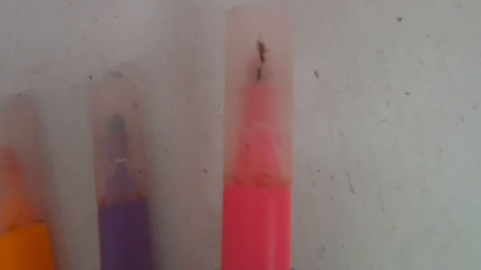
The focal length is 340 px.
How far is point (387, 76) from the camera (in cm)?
11.7
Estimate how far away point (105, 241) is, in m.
0.10
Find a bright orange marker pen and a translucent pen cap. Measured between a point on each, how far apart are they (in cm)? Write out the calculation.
Bright orange marker pen: at (7, 130), depth: about 11.8 cm
Translucent pen cap: at (118, 156), depth: about 10.8 cm
Gap across the image: about 4.3 cm
Depth gap = 11.8 - 10.8 = 1.0 cm
Total distance = sqrt(gap across the image^2 + depth gap^2) = sqrt(4.3^2 + 1.0^2) = 4.4 cm
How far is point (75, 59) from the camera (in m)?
0.12
